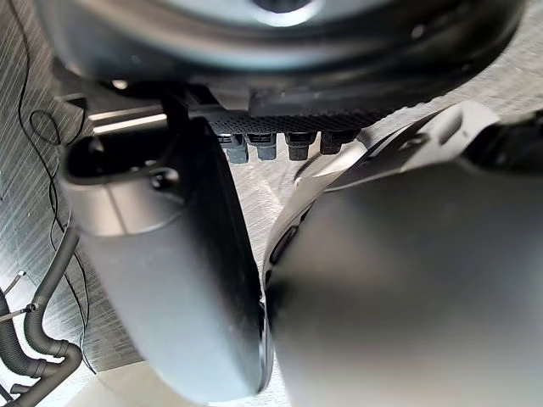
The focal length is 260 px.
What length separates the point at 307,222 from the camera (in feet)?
0.34

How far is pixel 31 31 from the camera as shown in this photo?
29.67 inches

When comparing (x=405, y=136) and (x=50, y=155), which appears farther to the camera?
(x=50, y=155)

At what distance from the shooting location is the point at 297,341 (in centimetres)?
6.9

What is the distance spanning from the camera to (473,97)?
47.6cm

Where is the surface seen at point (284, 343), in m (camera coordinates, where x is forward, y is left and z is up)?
(0.072, -0.003, -0.038)

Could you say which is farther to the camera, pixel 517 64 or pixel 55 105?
pixel 55 105

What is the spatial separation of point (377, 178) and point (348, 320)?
0.04m

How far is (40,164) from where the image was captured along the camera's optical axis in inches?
37.31

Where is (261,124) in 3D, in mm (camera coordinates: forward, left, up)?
(81, 4, 26)

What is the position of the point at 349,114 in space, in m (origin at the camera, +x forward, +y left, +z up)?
(0.074, -0.021, 0.027)

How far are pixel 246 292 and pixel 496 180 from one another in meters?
0.05

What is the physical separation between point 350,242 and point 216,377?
4.8 centimetres

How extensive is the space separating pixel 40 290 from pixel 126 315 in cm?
89.1

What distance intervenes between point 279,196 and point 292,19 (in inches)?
24.75

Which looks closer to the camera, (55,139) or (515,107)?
(515,107)

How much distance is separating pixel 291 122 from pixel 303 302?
2.16 inches

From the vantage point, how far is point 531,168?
0.04m

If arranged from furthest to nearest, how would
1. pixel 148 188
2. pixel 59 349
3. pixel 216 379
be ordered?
pixel 59 349
pixel 216 379
pixel 148 188

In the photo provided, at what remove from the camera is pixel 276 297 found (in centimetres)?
8.5

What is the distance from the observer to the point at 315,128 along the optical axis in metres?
0.09

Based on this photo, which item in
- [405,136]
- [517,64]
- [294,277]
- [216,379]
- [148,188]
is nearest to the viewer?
[148,188]

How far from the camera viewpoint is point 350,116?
7.8cm
